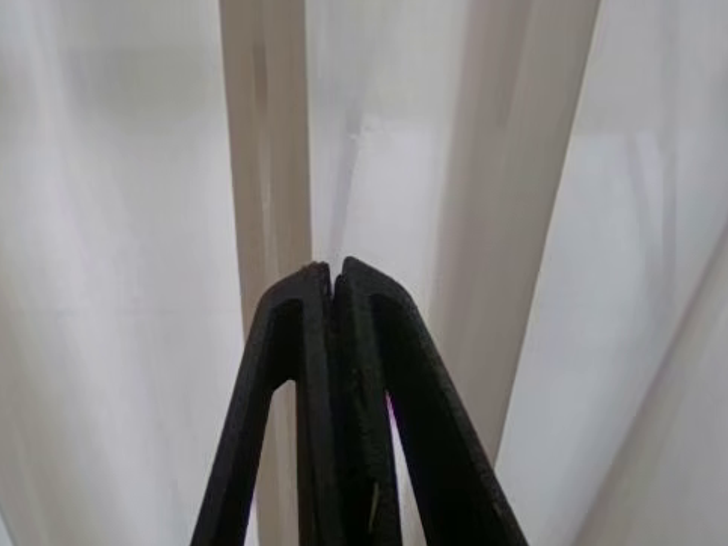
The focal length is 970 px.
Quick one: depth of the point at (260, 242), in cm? 49.9 cm
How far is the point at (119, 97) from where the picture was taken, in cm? 50.9 cm
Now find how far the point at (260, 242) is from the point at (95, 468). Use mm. 277 mm
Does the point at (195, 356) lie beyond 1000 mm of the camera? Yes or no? no
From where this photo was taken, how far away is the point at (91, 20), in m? 0.485 m
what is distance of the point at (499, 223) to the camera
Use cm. 49.0 cm
